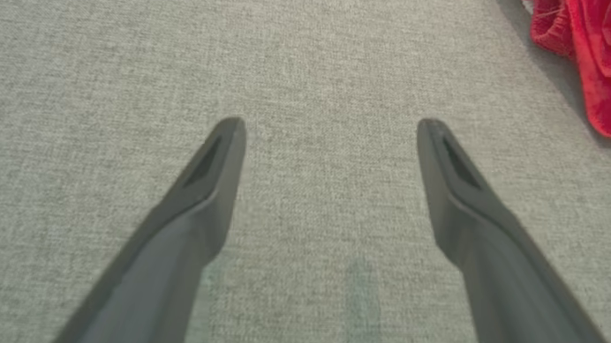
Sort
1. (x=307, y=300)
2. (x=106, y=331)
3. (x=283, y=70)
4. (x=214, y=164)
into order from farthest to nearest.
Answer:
(x=283, y=70) → (x=307, y=300) → (x=214, y=164) → (x=106, y=331)

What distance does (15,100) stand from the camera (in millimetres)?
141

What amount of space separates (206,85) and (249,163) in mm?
36

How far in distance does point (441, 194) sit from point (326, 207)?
5.9cm

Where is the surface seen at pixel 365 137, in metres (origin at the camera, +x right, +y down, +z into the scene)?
(0.022, -0.012, 0.161)

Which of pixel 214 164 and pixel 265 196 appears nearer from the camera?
pixel 214 164

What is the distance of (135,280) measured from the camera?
0.071 metres

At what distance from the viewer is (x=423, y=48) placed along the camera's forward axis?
0.193 metres

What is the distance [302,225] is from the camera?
0.140 m

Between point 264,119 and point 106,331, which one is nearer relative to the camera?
point 106,331

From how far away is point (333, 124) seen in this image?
161 mm

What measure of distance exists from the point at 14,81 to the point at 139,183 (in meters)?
0.059

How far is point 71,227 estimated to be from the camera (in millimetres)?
127

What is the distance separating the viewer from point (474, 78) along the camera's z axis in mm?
188

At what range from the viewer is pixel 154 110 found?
15.0 cm

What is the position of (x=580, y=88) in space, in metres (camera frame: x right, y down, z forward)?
(0.133, -0.039, 0.200)

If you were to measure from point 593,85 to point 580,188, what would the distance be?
53 mm

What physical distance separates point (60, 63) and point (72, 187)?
2.00 inches

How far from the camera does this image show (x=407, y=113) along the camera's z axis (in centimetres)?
17.0

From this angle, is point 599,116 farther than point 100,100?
Yes

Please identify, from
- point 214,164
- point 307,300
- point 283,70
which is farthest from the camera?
point 283,70

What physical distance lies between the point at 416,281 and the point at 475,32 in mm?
135

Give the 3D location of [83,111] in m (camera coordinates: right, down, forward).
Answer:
(-0.074, -0.020, 0.144)
